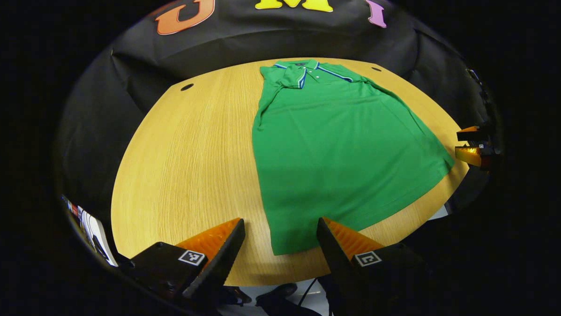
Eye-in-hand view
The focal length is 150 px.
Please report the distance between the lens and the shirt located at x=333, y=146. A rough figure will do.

about 19cm

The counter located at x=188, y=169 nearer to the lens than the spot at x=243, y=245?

no

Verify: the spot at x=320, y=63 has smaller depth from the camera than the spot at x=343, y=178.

no

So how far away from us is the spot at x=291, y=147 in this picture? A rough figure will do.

about 20cm

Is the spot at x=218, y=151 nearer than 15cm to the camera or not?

no

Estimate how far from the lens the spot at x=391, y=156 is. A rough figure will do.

about 18cm

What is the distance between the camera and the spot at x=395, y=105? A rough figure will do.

about 26cm

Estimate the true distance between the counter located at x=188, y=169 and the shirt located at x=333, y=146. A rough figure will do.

about 21cm

